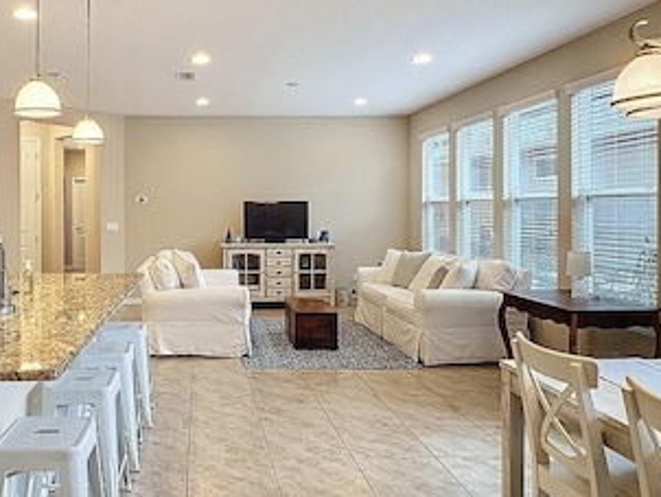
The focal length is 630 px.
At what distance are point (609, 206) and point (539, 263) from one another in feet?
4.10

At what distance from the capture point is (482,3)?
14.0 feet

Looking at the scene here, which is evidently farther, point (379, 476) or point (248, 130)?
point (248, 130)

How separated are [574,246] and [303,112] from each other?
175 inches

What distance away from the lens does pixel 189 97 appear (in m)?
7.36

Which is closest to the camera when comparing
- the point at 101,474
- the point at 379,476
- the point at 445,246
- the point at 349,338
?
the point at 101,474

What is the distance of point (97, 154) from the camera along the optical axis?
8571 millimetres

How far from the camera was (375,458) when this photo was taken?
3818mm

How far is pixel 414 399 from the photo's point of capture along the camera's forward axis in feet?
16.5

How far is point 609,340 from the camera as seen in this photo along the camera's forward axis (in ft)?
16.4

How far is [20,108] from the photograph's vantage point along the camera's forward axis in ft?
9.58

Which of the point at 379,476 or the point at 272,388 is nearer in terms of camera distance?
the point at 379,476

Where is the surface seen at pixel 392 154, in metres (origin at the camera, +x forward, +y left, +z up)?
(9.57, -0.84, 1.43)

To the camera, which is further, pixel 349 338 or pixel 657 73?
pixel 349 338

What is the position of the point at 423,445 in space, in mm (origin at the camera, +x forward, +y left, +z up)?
(4075, -514, -1175)

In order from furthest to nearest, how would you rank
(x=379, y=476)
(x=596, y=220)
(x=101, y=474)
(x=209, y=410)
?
(x=596, y=220) → (x=209, y=410) → (x=379, y=476) → (x=101, y=474)

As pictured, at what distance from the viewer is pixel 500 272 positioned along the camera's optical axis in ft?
20.8

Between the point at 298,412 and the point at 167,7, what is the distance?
2929 mm

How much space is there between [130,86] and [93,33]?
211 cm

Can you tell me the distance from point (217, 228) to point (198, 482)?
6123 millimetres

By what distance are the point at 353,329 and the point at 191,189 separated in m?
3.22

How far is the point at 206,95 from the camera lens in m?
7.25

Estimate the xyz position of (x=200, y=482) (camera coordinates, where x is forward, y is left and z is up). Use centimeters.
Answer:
(331, 71, -122)
